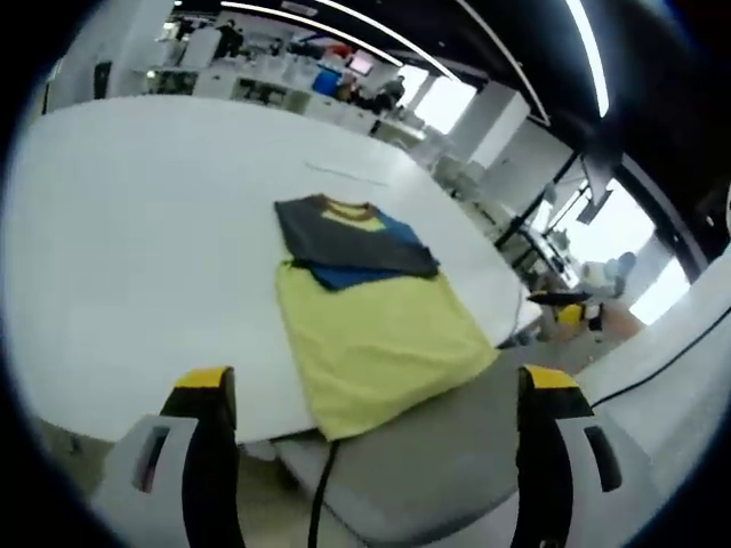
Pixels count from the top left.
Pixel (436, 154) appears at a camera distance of 254.8 centimetres.
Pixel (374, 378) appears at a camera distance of 27.1 centimetres.
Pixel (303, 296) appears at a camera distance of 30.2 centimetres.
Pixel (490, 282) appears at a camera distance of 64.5 centimetres.
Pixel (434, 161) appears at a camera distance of 259.1 centimetres.
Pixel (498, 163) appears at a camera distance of 437.7 centimetres.
